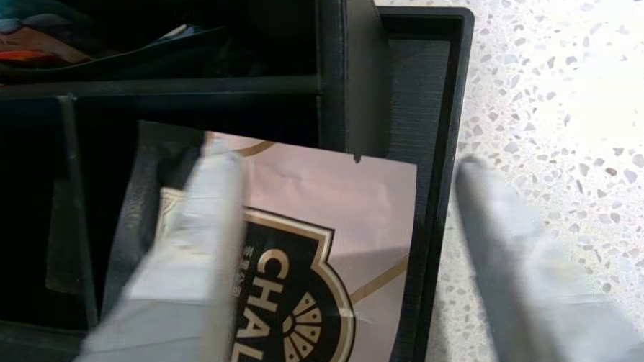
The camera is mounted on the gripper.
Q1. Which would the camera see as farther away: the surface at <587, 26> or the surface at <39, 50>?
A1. the surface at <587, 26>

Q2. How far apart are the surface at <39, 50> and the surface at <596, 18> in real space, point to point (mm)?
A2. 192 mm

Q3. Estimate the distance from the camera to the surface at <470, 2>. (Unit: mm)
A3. 186 mm

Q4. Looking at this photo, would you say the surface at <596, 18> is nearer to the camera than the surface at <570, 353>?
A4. no

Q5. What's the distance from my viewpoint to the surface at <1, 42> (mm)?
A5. 144 mm

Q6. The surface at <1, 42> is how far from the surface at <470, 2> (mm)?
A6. 166 mm

